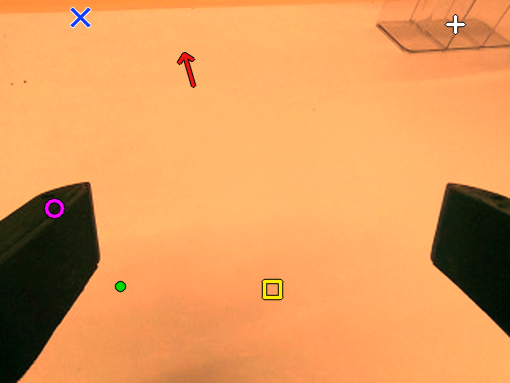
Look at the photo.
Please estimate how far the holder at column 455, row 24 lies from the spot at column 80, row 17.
Just about 13.3 inches.
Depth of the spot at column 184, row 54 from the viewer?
That's 10.5 inches.
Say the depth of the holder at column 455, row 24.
It's roughly 13.0 inches from the lens.
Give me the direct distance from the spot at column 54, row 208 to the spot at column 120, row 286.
approx 3.3 inches
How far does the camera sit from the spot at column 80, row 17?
Somewhere near 11.0 inches.
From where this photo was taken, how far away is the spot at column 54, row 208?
Roughly 2.9 inches.
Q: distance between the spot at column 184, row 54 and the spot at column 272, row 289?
7.8 inches or so.
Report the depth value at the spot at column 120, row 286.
That's 5.8 inches.
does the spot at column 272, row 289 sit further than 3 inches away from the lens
yes
